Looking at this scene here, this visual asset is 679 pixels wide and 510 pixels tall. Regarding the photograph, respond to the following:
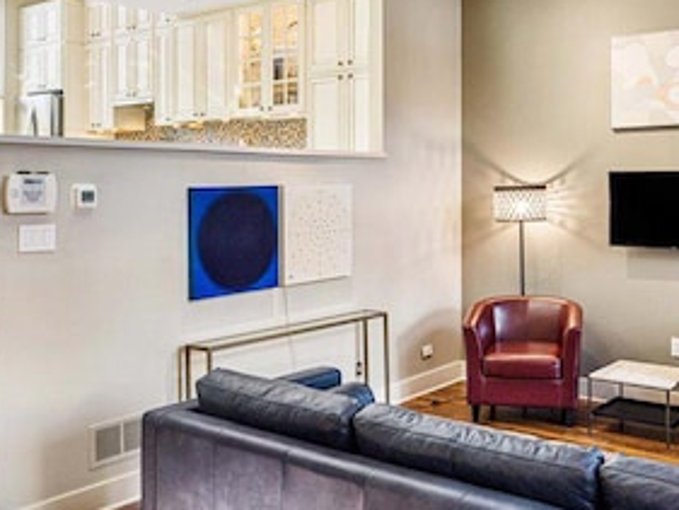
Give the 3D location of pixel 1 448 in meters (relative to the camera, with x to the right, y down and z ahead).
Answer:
(-1.44, 0.82, 3.69)

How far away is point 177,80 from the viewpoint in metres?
7.53

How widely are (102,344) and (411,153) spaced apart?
8.71 feet

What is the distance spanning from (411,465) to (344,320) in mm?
2796

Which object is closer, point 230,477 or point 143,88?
point 230,477

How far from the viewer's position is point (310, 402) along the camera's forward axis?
8.75ft

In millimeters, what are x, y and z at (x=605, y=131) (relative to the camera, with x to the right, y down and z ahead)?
(1894, -875, 5369)

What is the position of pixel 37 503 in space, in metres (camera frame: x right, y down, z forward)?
(-1.33, 1.10, 3.83)

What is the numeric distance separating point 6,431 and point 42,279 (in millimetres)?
670

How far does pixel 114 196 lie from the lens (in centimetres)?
406

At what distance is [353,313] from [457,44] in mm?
2335

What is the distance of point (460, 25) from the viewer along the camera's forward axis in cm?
611

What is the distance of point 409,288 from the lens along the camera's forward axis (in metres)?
5.83

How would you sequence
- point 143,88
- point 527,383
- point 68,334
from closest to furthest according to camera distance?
point 68,334, point 527,383, point 143,88

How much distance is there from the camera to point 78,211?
3908mm

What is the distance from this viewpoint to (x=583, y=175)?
5509 mm

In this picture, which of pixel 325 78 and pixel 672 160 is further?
pixel 325 78

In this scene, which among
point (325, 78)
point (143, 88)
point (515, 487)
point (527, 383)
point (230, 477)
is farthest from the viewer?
point (143, 88)

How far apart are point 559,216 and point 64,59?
5.79 meters

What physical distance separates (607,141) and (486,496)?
387cm

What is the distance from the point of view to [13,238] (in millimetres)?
3676

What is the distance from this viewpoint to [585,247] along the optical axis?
218 inches

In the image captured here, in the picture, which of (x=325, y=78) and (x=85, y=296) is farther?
(x=325, y=78)
